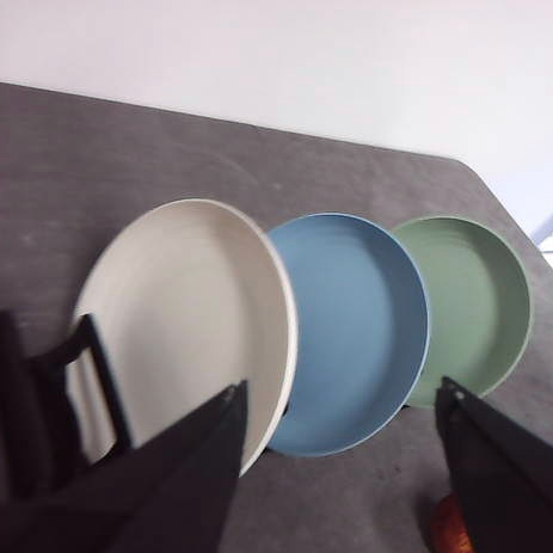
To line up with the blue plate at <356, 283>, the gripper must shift right.
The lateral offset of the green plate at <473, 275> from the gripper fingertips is 13.2 centimetres right.
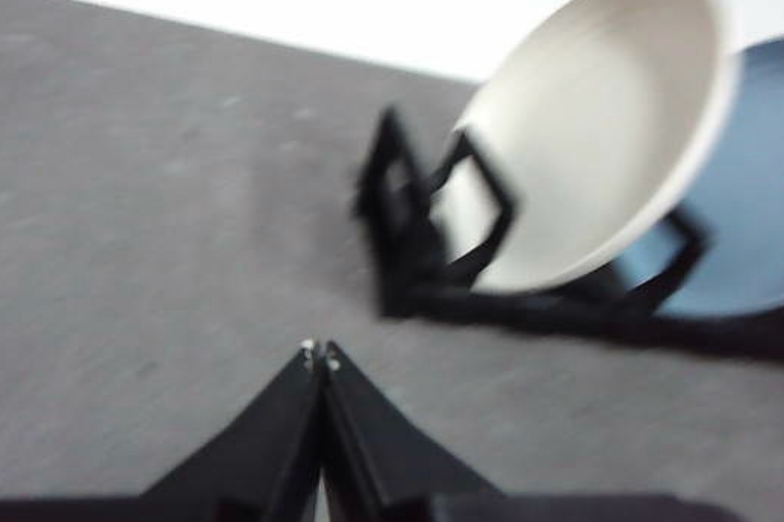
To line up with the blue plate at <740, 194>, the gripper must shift right.
